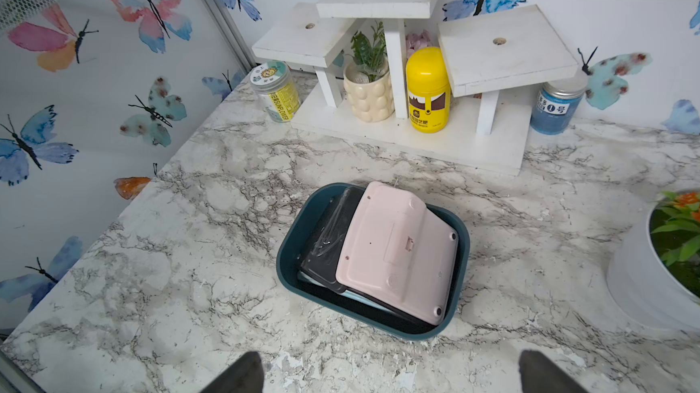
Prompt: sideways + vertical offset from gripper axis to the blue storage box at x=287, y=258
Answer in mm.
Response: 139 millimetres left, 131 millimetres down

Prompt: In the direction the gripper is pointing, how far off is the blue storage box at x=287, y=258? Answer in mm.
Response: 250 millimetres

